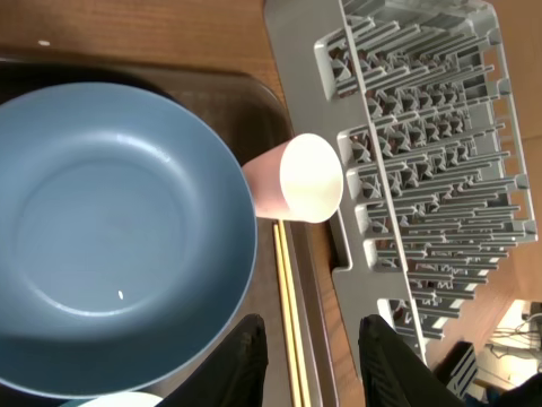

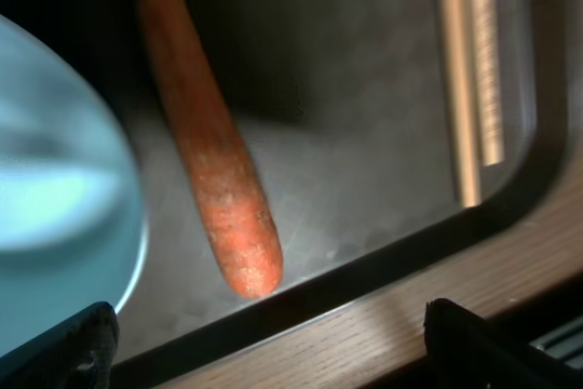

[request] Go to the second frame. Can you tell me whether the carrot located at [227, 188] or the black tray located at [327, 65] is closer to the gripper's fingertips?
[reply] the carrot
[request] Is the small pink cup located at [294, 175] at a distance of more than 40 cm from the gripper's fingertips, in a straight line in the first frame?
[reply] no
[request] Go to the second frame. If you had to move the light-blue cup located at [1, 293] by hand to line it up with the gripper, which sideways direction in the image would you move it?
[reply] right
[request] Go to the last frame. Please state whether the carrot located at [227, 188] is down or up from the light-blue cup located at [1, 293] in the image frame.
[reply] up
